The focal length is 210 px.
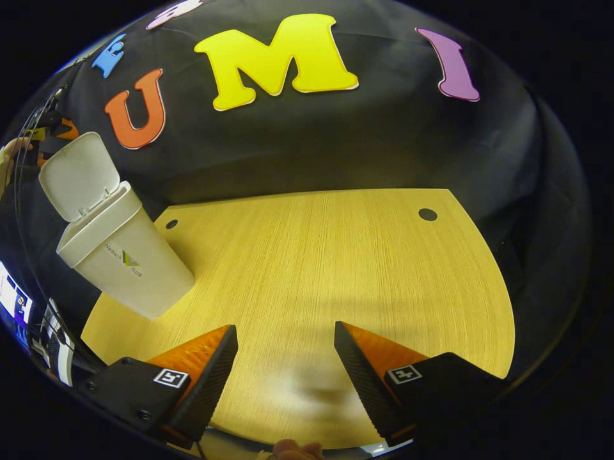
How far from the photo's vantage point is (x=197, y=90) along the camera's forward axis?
356 millimetres

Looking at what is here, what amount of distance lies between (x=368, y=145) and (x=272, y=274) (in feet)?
1.41

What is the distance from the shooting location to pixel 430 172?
516mm

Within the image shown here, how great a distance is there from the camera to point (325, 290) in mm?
381

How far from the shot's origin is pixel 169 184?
588mm

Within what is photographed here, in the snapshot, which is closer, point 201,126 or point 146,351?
point 146,351

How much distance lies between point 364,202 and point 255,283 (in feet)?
1.28

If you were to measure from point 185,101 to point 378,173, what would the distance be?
0.59m

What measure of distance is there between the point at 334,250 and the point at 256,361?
0.31 m

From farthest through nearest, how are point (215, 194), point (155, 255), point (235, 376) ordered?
point (215, 194) → point (155, 255) → point (235, 376)

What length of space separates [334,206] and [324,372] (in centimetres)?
46.5

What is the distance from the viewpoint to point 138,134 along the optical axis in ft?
1.42

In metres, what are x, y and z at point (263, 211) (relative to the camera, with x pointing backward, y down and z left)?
(-0.602, -0.065, 0.130)

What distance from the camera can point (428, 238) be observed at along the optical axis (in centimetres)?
43.6

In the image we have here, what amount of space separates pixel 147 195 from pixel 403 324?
0.93m

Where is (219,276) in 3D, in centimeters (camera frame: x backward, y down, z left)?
(-43.2, 12.3, 20.0)

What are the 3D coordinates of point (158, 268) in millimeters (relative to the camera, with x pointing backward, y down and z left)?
(-328, 86, 298)

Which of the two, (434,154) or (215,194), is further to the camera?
(215,194)

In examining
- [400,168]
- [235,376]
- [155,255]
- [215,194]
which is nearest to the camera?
[235,376]

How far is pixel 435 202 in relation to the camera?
1.706 feet

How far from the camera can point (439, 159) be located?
1.525ft

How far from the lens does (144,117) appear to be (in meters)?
0.39

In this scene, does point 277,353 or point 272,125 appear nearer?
point 277,353
